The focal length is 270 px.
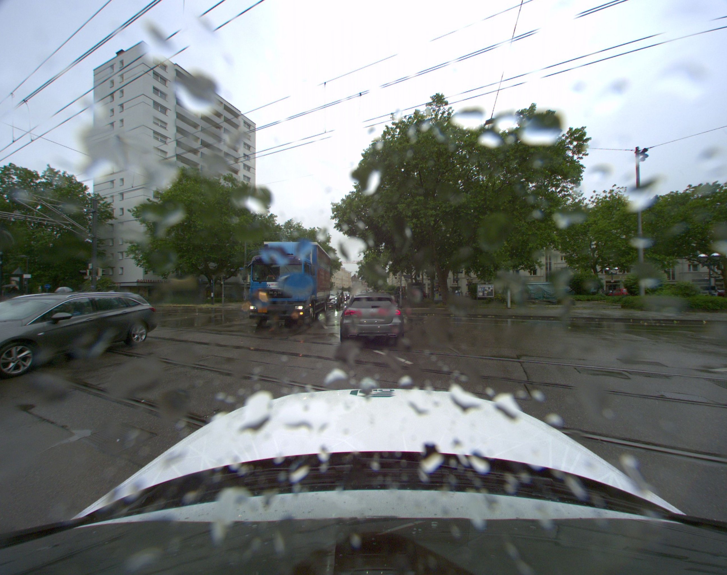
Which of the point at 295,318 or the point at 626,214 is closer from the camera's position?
the point at 295,318

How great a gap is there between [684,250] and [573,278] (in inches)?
1170

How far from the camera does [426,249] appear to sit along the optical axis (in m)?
40.4

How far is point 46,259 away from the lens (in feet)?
140

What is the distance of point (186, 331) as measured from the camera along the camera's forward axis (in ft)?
33.5

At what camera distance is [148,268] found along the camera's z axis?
145ft

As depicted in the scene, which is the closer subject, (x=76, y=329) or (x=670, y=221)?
(x=76, y=329)

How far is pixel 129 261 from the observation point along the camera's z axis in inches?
1950

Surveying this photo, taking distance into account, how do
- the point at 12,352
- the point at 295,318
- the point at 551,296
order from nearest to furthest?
the point at 12,352
the point at 295,318
the point at 551,296

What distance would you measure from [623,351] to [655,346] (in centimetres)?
165

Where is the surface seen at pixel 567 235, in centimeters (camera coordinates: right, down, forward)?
(3852, -955, 5267)

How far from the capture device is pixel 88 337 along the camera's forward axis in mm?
6141

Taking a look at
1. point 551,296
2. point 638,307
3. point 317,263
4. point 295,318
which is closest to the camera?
point 295,318

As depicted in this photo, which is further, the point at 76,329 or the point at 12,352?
the point at 76,329

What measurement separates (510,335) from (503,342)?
1405 millimetres

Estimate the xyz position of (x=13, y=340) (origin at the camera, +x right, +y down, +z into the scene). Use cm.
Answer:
(-645, 98, 494)

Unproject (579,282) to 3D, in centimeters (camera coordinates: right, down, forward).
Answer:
(2609, -42, 3362)

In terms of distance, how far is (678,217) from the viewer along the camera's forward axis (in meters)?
38.2

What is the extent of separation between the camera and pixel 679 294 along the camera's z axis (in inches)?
775

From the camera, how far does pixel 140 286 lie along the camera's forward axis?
158ft

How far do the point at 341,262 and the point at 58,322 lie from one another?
64.3 meters

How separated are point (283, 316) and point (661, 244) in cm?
6786

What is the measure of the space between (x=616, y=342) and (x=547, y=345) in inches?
97.1
